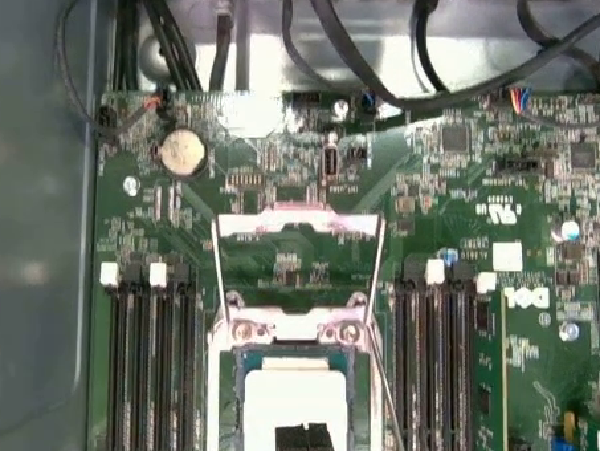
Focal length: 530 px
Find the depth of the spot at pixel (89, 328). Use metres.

About 0.227 meters from the camera.

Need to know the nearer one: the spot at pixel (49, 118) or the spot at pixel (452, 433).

That's the spot at pixel (49, 118).

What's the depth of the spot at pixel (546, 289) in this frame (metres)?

It's roughly 0.237 meters from the lens.

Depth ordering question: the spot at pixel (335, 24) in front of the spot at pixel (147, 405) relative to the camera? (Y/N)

Y

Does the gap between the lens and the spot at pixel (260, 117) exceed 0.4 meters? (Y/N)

N

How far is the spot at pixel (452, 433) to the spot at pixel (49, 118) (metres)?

They're about 0.208 meters apart.

